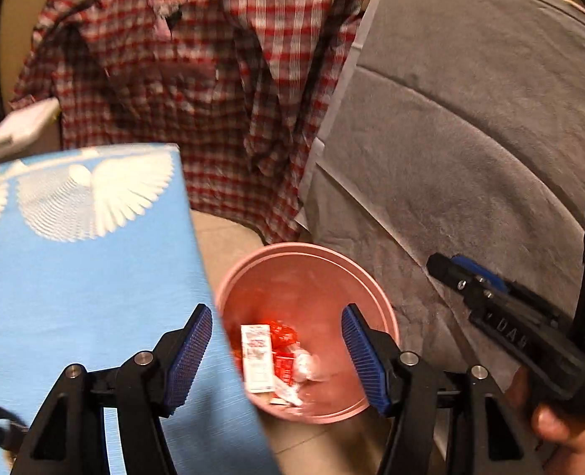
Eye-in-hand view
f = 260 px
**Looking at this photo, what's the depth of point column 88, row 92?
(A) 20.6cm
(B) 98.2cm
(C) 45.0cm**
(C) 45.0cm

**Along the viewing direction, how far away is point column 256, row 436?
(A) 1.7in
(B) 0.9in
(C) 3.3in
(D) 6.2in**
(D) 6.2in

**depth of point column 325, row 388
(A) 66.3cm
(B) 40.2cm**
(B) 40.2cm

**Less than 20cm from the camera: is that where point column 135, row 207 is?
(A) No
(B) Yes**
(A) No

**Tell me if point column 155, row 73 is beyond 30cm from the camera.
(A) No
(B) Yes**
(B) Yes

